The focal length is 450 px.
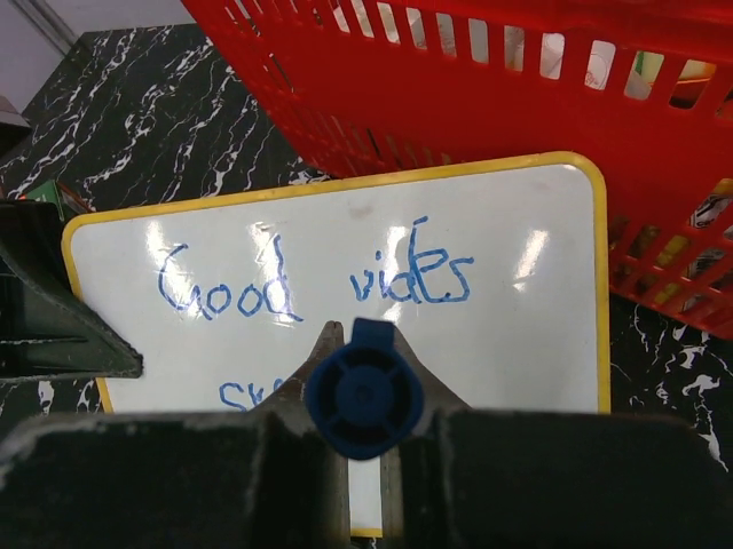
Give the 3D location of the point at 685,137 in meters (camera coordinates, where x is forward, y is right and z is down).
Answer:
(0.168, 0.119, -0.054)

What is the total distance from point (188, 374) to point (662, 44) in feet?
0.890

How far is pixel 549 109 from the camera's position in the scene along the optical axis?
19.6cm

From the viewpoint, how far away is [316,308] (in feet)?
0.803

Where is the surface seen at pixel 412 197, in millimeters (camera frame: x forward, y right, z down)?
(223, 21, -41)

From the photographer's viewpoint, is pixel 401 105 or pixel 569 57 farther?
pixel 401 105

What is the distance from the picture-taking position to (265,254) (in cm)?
24.4

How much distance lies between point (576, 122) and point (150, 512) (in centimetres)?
21.2

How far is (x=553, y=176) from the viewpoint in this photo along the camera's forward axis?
0.208 m

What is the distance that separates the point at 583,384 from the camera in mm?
226

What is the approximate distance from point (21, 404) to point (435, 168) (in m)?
0.434

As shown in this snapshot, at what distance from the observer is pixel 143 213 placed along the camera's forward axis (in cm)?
25.2

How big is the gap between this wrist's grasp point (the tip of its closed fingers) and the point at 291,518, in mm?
94

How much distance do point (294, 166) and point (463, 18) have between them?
1.008 ft

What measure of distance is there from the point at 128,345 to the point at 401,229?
180 millimetres

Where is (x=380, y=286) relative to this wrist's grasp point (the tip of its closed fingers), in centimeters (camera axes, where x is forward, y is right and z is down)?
(8.6, 0.7, -1.6)

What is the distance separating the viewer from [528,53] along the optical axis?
0.175 meters

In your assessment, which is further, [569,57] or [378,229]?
[378,229]

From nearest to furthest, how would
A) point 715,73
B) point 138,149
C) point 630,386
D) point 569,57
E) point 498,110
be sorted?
point 715,73
point 569,57
point 498,110
point 630,386
point 138,149

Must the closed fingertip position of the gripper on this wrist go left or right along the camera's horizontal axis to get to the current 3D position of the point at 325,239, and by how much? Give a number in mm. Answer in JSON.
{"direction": "left", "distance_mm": 22}

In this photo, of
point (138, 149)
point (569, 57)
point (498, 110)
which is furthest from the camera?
point (138, 149)

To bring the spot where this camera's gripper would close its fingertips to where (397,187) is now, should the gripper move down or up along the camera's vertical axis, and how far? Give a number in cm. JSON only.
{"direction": "up", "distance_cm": 6.5}

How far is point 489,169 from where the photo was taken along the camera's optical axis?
0.699 ft

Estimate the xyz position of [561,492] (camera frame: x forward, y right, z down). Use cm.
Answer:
(3.1, 1.3, 1.5)

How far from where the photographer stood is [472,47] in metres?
0.194

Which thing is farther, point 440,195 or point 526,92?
point 440,195

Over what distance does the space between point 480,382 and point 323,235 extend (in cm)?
11.3
